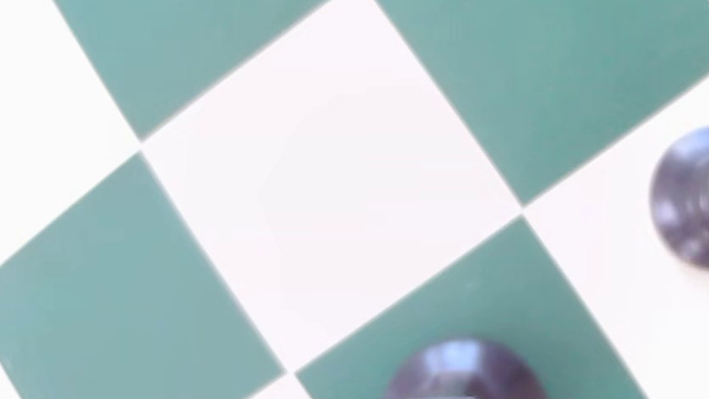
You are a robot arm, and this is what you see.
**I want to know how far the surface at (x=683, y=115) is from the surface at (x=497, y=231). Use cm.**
2.9cm

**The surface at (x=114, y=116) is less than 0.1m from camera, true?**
no

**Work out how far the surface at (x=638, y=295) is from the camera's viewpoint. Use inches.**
5.1in

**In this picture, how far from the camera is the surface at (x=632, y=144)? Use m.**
0.131m

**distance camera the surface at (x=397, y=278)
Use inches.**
5.3in

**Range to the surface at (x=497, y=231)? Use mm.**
134mm

